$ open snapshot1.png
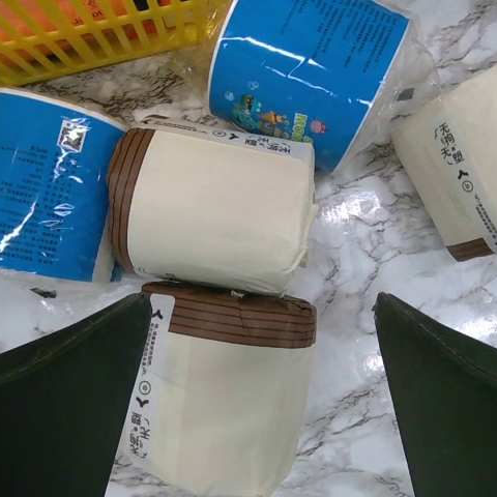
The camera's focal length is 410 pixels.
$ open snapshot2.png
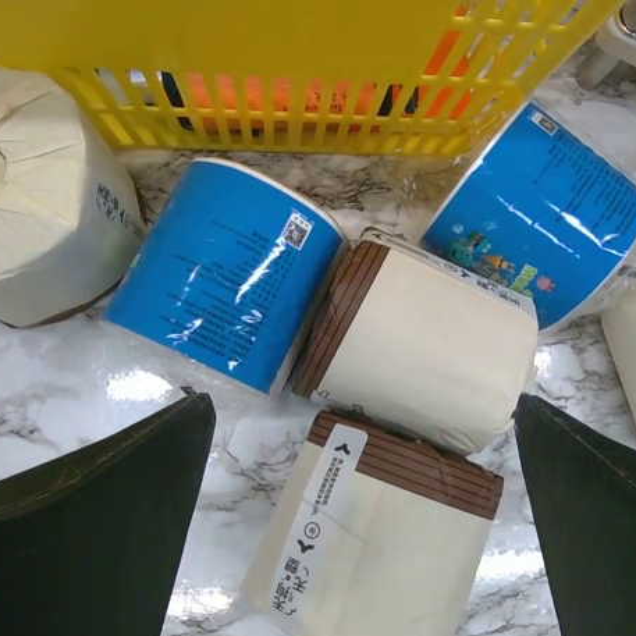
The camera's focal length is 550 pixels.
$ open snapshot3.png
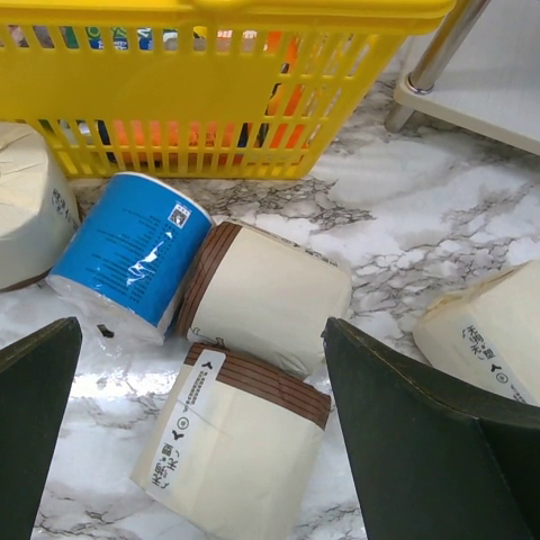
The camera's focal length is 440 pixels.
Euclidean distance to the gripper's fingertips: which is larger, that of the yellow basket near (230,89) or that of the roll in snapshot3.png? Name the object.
The yellow basket

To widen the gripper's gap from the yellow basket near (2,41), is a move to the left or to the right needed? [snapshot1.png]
Right

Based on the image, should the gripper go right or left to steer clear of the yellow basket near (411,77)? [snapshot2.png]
Left

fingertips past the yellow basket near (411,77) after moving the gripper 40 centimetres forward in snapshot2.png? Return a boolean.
True

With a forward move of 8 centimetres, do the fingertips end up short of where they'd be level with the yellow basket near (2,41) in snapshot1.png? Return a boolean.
True

